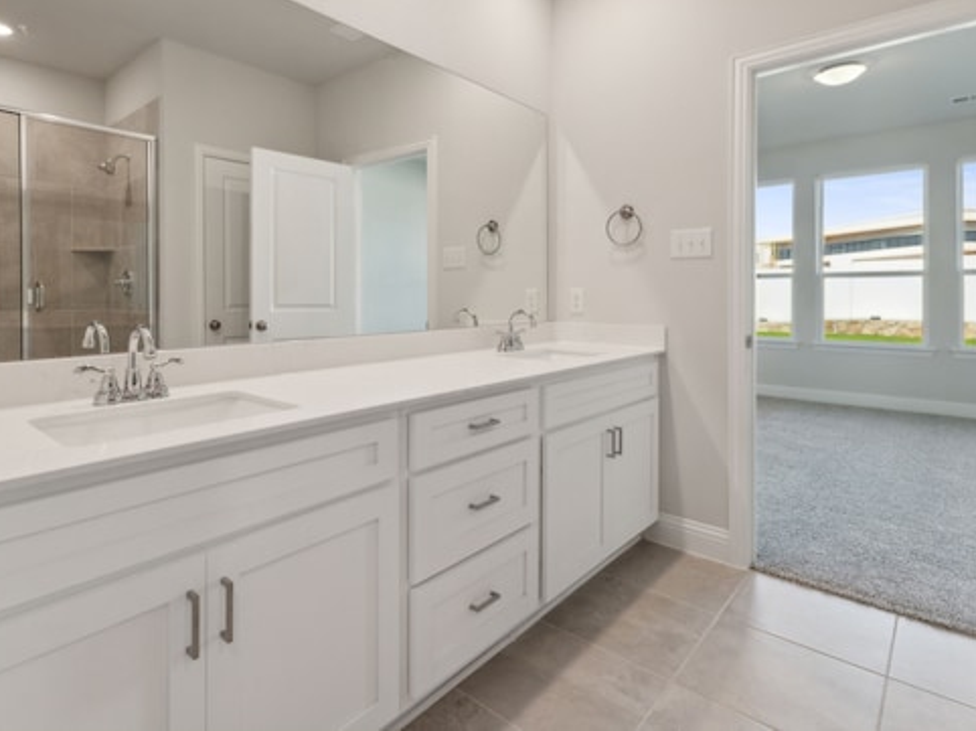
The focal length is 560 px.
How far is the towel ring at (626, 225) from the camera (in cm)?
251.6
